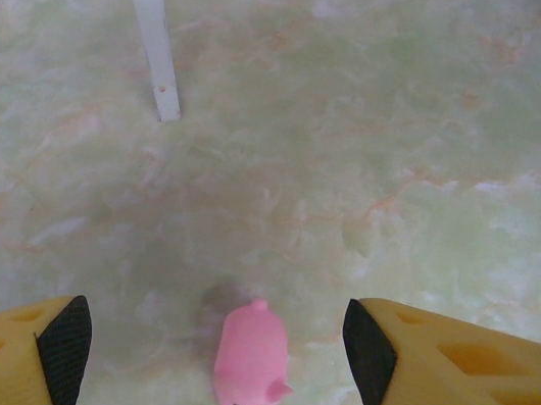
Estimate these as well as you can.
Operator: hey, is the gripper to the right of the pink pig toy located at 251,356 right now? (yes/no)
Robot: No
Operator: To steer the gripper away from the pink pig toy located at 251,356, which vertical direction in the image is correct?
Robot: up
